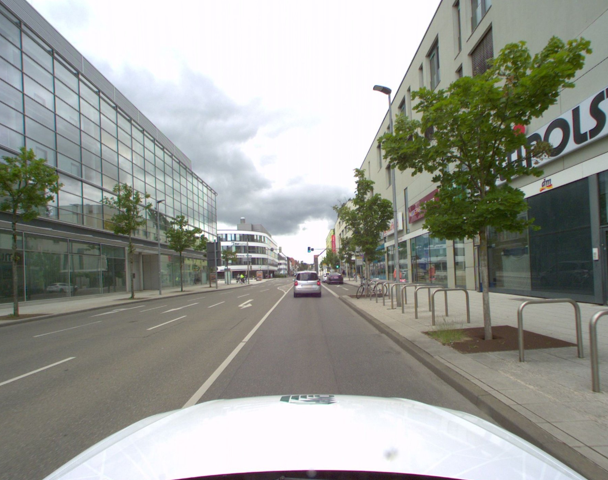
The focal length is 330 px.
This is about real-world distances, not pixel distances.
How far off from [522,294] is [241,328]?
11.0 m

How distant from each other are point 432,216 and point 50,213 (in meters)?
28.2

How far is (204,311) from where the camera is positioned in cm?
1349

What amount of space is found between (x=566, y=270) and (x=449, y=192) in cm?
759

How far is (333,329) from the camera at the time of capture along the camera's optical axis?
8.46m

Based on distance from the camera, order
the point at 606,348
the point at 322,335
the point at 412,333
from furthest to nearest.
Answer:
the point at 322,335 → the point at 412,333 → the point at 606,348

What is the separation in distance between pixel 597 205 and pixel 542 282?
3.32m

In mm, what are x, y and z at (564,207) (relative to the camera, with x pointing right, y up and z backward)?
(8328, 975, -10780)

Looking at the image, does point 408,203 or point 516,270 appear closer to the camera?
point 516,270

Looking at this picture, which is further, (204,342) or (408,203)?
(408,203)

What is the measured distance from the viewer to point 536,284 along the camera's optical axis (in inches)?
473

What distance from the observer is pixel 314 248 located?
60.5m

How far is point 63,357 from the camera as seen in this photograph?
6.35 m

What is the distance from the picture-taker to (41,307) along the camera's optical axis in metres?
18.8

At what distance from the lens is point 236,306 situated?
594 inches

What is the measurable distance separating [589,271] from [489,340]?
6402 millimetres

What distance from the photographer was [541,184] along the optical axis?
11833 millimetres

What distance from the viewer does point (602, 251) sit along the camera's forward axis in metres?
9.32

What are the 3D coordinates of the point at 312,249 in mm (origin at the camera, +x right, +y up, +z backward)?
(1441, -1929, -60266)

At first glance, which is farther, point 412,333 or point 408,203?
point 408,203

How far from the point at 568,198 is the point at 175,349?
40.0ft

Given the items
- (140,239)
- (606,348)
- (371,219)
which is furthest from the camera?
(140,239)

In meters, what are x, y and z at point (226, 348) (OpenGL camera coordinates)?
(-1.55, -2.15, -6.41)
